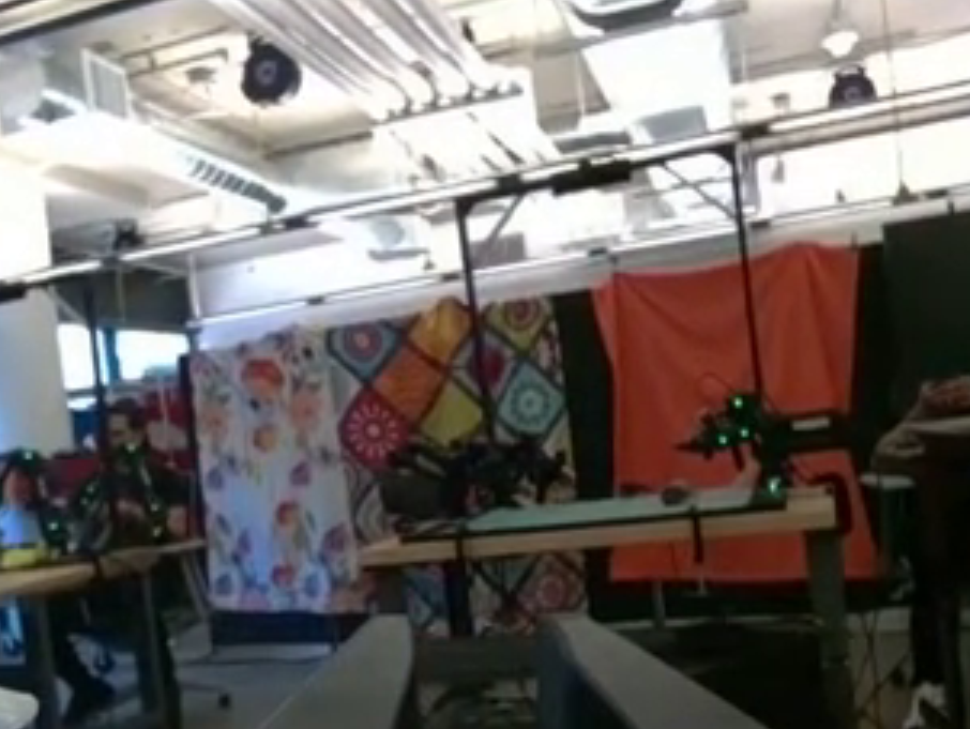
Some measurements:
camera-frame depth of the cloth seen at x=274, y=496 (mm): 5261
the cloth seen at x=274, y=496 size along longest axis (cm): 136.4
